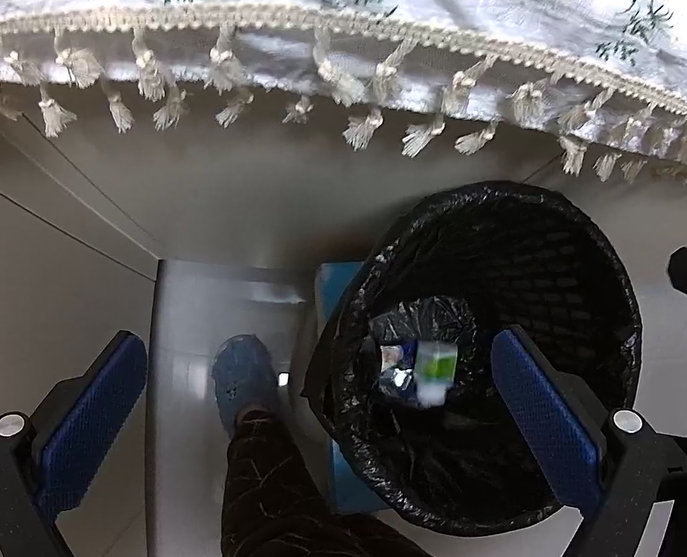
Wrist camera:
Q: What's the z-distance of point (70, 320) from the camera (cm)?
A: Point (70, 320) sits about 42.3 centimetres away.
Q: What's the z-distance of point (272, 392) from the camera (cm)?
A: Point (272, 392) sits about 84.6 centimetres away.
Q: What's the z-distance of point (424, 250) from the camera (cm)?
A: Point (424, 250) sits about 37.3 centimetres away.
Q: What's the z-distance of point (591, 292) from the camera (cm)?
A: Point (591, 292) sits about 36.0 centimetres away.
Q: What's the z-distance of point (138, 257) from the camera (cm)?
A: Point (138, 257) sits about 64.3 centimetres away.
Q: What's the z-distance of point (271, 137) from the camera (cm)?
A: Point (271, 137) sits about 26.3 centimetres away.
